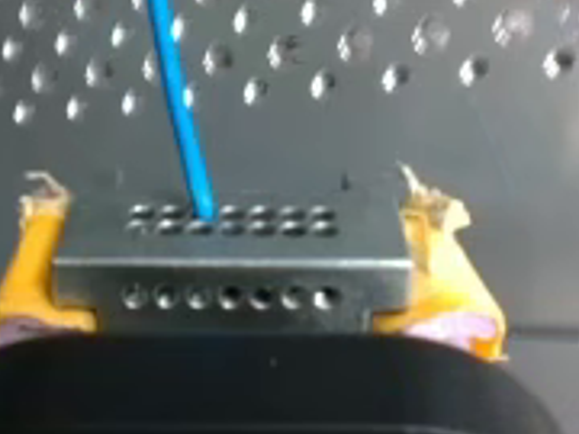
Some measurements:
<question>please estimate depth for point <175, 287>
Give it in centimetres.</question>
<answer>11.1 centimetres</answer>
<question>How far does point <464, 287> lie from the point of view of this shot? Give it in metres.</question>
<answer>0.119 metres</answer>
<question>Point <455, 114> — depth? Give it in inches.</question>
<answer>9.8 inches</answer>
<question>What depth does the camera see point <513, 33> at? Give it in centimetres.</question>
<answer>24.0 centimetres</answer>
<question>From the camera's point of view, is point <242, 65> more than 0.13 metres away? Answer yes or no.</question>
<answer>yes</answer>
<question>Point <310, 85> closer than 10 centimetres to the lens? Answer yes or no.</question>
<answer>no</answer>
